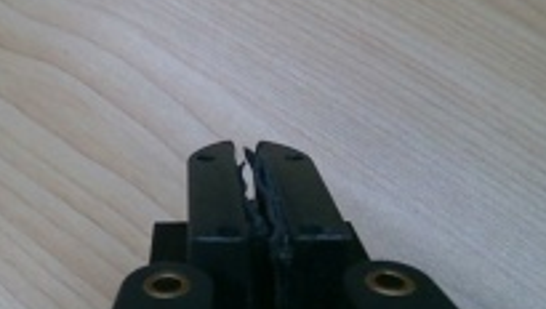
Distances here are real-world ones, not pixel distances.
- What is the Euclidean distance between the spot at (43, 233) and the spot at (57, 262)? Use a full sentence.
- The real-world distance between the spot at (43, 233) and the spot at (57, 262) is approximately 1.0 cm.
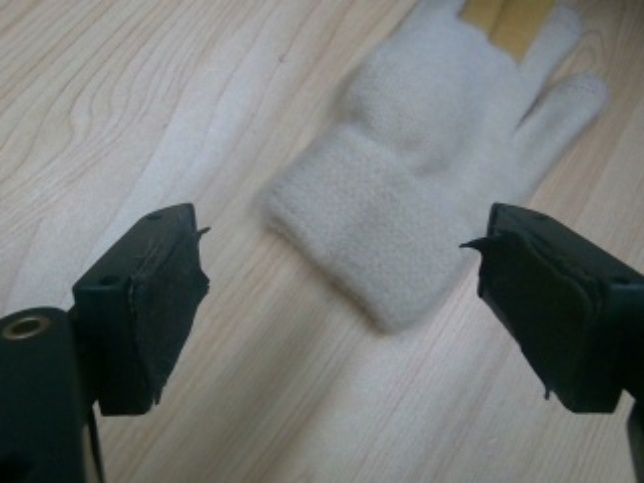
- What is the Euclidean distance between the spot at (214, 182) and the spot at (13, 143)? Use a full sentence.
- The real-world distance between the spot at (214, 182) and the spot at (13, 143) is approximately 7.9 cm.
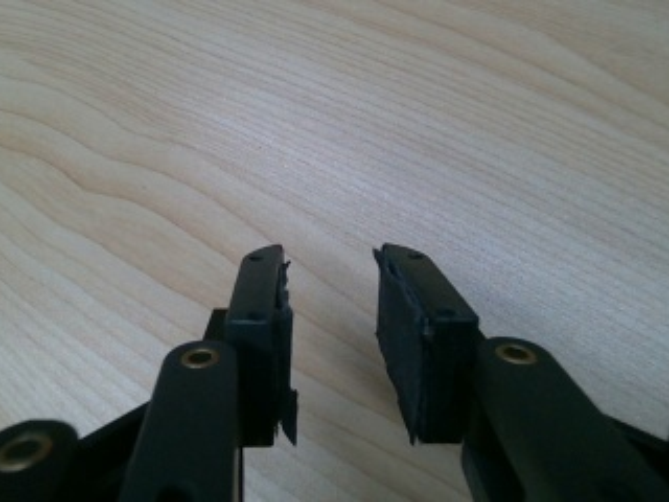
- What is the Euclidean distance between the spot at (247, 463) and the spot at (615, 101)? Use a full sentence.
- The real-world distance between the spot at (247, 463) and the spot at (615, 101) is approximately 15.5 cm.
